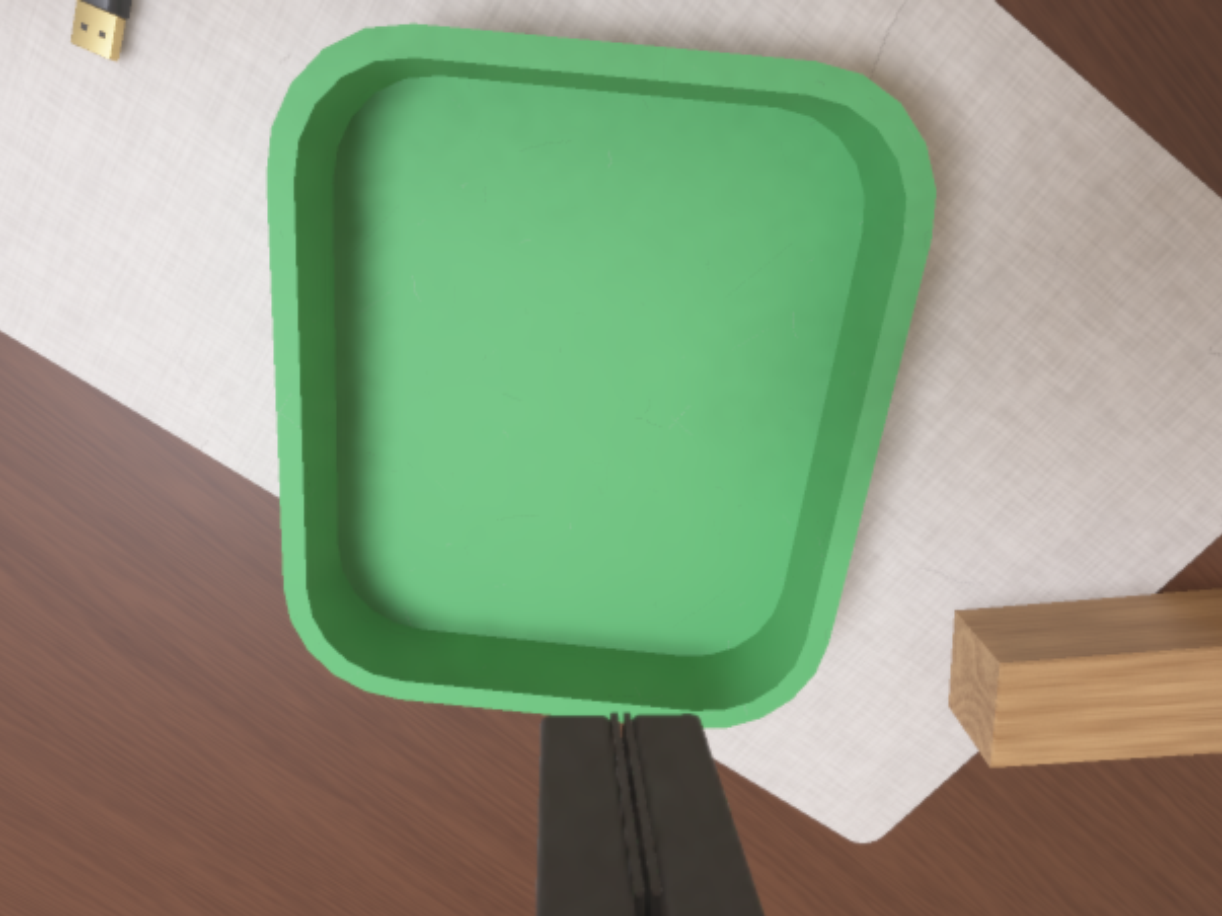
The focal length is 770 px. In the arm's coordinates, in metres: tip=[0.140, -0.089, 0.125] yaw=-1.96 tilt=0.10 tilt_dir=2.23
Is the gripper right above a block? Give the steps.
Block: at (1137, 677)
Spot straight below the gripper: (605, 447)
Offset right in the image: about 0.173 m
Offset up in the image: about -0.068 m
Image right, in the arm's axes = (cos(yaw), sin(yaw)) = (cos(-1.96), sin(-1.96)) = (-0.379, -0.925)
Image up, in the arm's axes = (-sin(yaw), cos(yaw)) = (0.925, -0.379)
Move = offset right * image right + offset up * image up = 0.173 * (-0.379, -0.925) + (-0.068) * (0.925, -0.379) = (-0.128, -0.134) m
Goal = tip + move = (0.140, -0.089) + (-0.128, -0.134) = (0.012, -0.223) m
Length of the move = sqrt((-0.128)^2 + (-0.134)^2) = 0.185 m
Lined up (within 0.02 m)? 0.185 >= 0.02, so no
